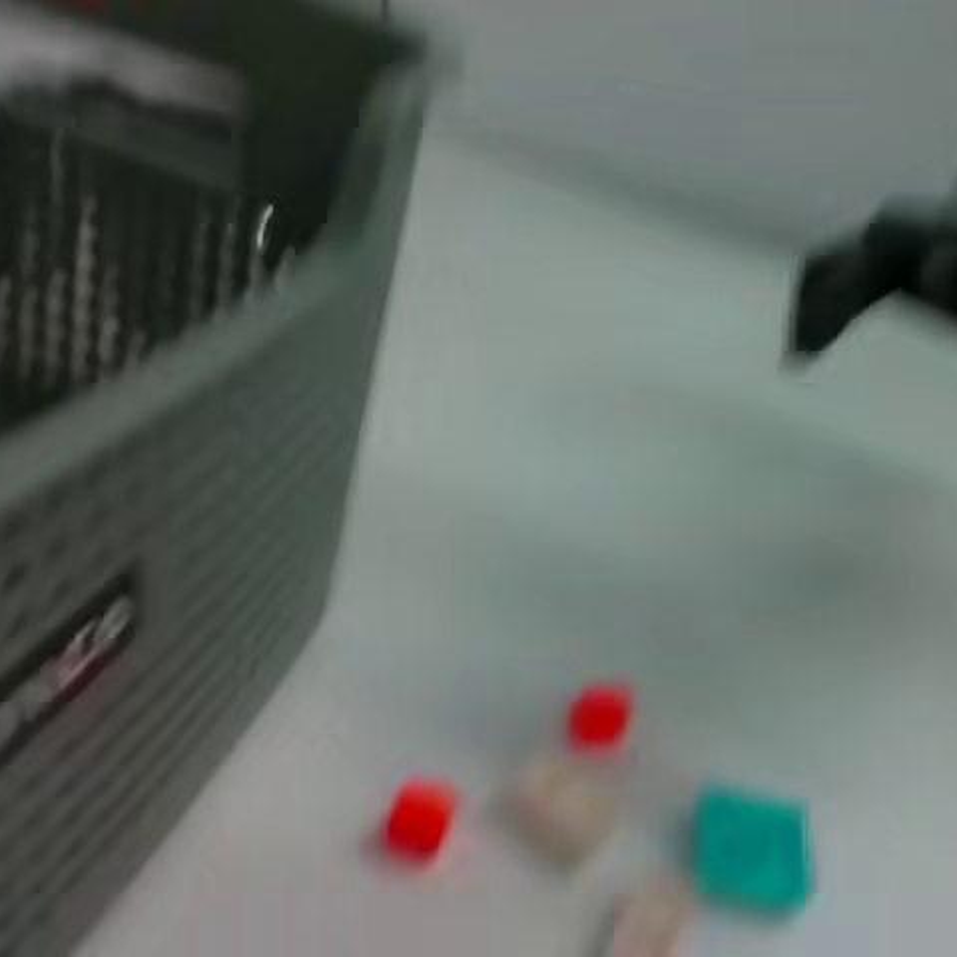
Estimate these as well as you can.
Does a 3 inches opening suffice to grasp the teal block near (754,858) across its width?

yes

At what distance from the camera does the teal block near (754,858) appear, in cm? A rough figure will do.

35

